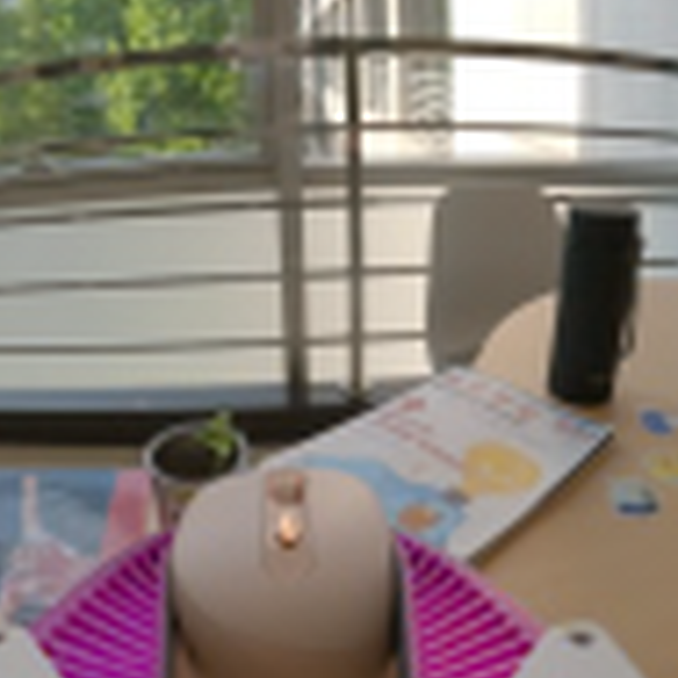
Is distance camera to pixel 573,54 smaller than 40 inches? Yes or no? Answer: no
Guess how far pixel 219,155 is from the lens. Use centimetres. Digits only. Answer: 172.5
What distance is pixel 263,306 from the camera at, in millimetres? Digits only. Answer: 1886
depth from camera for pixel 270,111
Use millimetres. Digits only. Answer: 1666
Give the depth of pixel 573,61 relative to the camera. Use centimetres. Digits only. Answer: 159.5
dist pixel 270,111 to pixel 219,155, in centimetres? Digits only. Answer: 19.4
